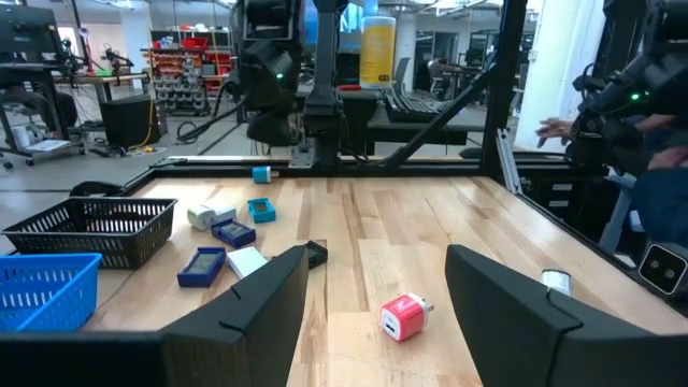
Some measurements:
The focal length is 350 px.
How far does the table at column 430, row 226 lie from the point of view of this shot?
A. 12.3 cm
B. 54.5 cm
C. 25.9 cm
B. 54.5 cm
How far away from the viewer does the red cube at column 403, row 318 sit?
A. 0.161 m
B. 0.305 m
B. 0.305 m
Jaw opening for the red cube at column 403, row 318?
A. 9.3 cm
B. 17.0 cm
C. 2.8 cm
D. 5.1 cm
D. 5.1 cm
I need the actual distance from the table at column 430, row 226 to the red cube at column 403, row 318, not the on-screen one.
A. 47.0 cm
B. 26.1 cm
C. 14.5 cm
B. 26.1 cm
